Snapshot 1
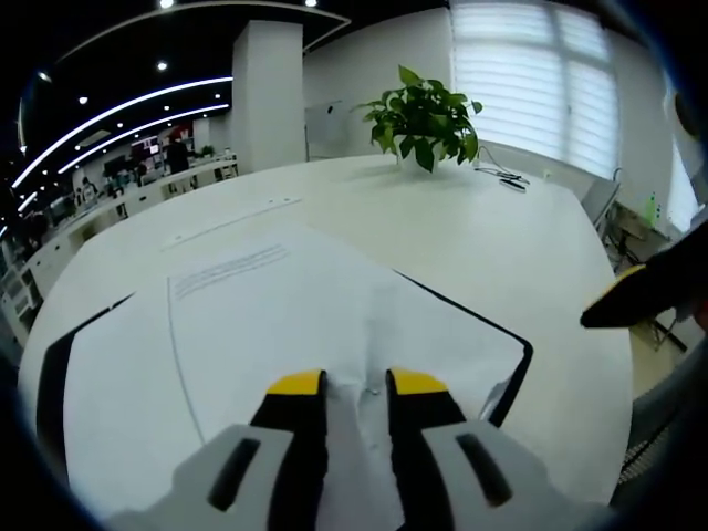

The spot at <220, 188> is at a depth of 66.0 centimeters.
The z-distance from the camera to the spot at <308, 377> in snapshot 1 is 9.5 centimeters.
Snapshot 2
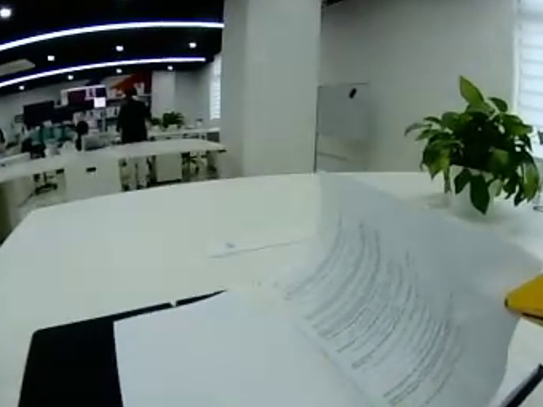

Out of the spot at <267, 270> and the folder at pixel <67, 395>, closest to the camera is the folder at pixel <67, 395>.
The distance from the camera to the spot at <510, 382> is 21.5 centimeters.
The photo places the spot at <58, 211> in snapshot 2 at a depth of 82.6 centimeters.
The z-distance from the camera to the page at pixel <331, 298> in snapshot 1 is 17.4 centimeters.
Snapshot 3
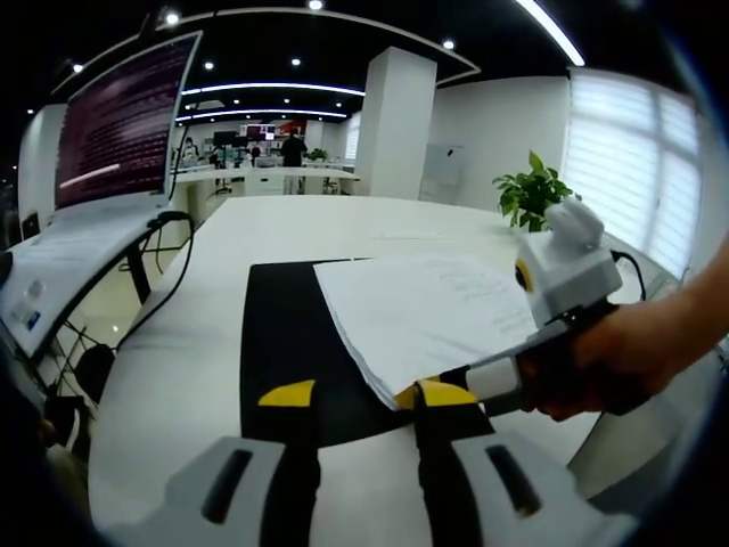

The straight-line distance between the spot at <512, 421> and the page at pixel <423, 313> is 17.7 centimeters.
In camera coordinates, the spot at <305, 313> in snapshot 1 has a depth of 16.0 centimeters.
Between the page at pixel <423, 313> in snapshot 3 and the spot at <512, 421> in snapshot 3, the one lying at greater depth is the page at pixel <423, 313> in snapshot 3.
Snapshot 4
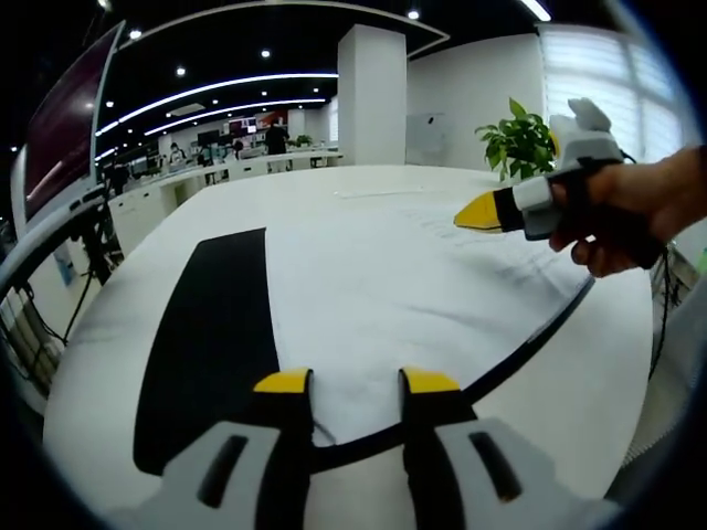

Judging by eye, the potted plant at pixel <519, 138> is 60.0 centimeters from the camera.
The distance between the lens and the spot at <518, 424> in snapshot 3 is 16.1 centimeters.
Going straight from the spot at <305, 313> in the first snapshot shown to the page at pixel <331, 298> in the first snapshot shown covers 2.4 centimeters.
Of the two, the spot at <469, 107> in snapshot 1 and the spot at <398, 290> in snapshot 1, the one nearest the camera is the spot at <398, 290> in snapshot 1.
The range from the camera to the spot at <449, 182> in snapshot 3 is 317.9 centimeters.
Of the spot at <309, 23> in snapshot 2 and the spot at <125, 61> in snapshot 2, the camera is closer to the spot at <309, 23> in snapshot 2.
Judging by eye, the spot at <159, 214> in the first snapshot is 49.4 centimeters from the camera.
